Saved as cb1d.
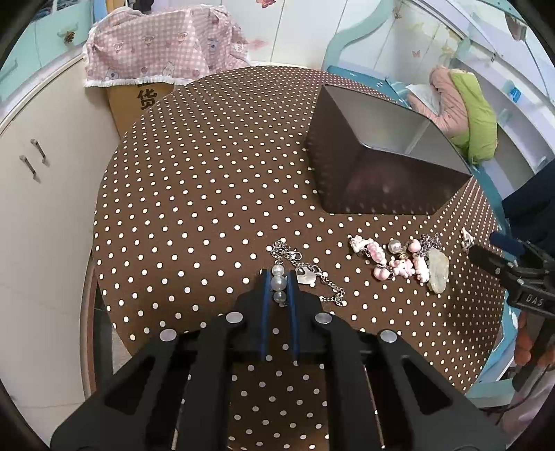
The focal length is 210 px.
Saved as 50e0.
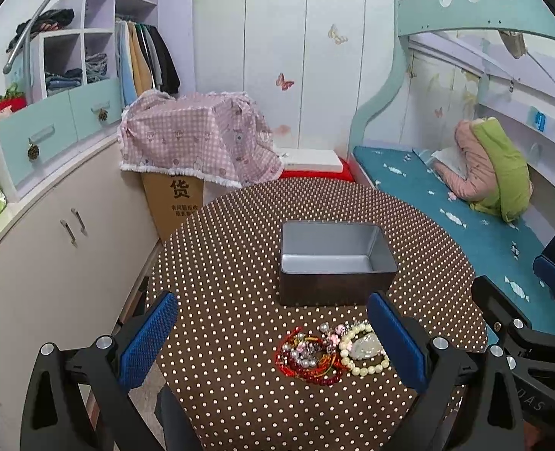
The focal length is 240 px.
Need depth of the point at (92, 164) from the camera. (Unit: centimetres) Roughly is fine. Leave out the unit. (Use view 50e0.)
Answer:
70
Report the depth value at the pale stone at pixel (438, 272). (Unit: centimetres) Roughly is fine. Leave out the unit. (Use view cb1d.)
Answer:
14
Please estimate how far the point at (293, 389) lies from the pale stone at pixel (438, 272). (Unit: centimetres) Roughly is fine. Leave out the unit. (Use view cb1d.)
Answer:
15
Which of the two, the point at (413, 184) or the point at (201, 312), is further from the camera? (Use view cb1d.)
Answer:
point at (413, 184)
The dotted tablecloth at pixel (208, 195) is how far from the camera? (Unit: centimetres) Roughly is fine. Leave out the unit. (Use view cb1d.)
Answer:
16
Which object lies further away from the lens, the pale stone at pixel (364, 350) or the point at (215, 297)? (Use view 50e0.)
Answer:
point at (215, 297)
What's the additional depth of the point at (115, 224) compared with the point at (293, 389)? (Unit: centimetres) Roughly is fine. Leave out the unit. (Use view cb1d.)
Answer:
3
